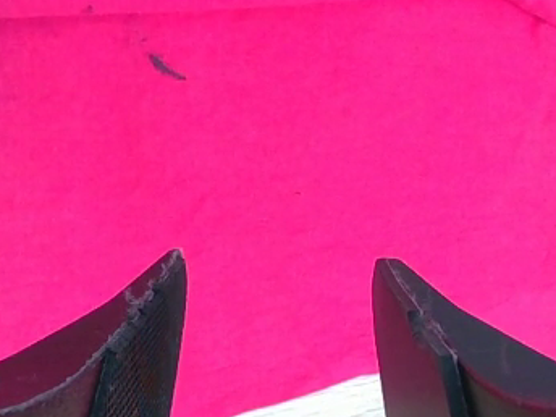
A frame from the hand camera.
- teleop check: sideways distance from claw to the shirt at pixel 264,41, in centimeters? Return JSON. Positive means left.
- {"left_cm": 1.1}
- how far ahead along the gripper direction is the shirt at pixel 264,41
Report lengths in centimeters. Return JSON.
- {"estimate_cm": 16.1}
